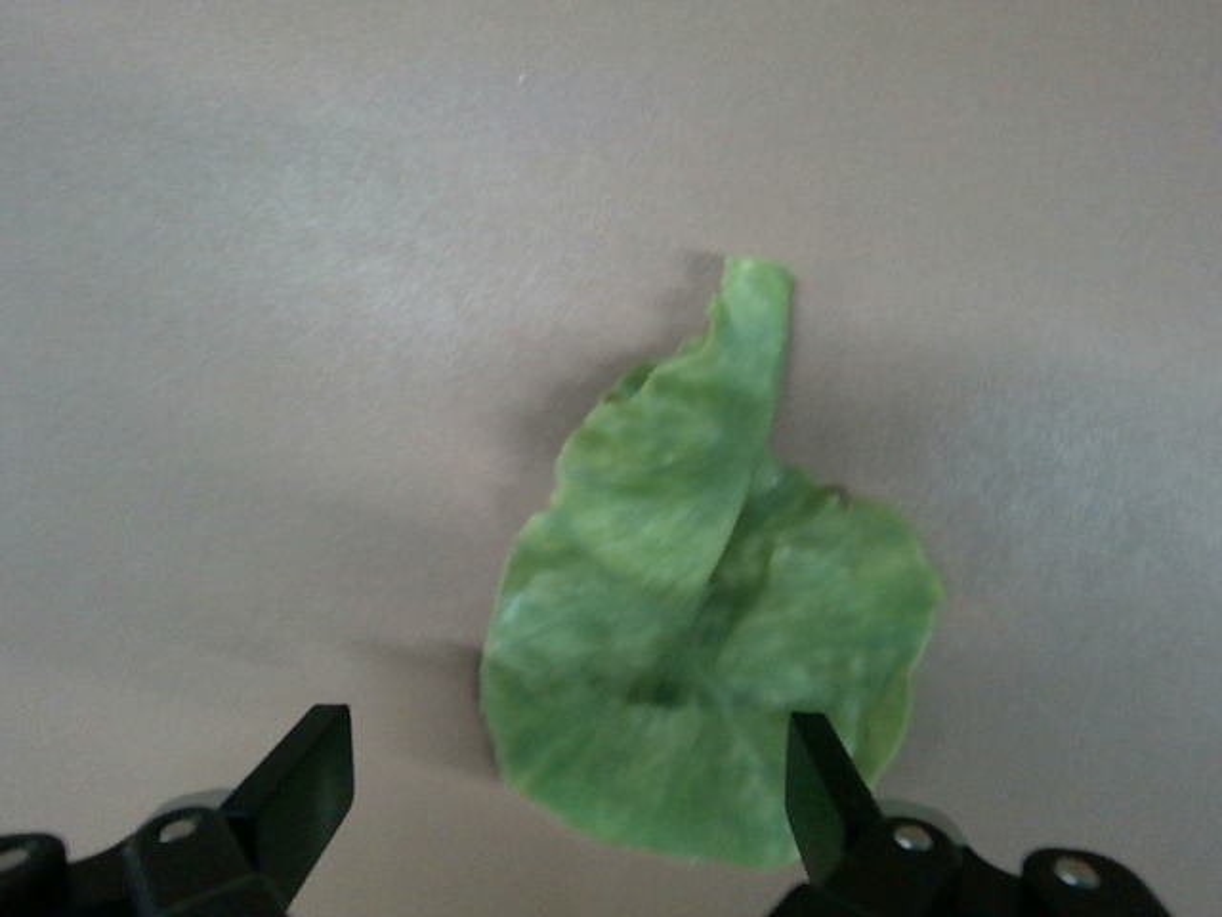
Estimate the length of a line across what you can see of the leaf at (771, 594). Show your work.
True size ≈ 9.6 cm
Edges: (556, 486), (915, 666)
Size in the image = √((915 - 556)² + (666 - 486)²) = 402 px
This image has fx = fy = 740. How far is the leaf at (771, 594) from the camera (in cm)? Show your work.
Distance from the camera = focal length · true size / size in the image = 740 · 9.6 / 402 = 17.7 cm
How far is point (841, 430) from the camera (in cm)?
17.2
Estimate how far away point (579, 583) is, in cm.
17.4
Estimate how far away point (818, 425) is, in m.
0.172
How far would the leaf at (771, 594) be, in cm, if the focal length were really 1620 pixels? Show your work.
Distance from the camera = focal length · true size / size in the image = 1620 · 9.6 / 402 = 38.7 cm
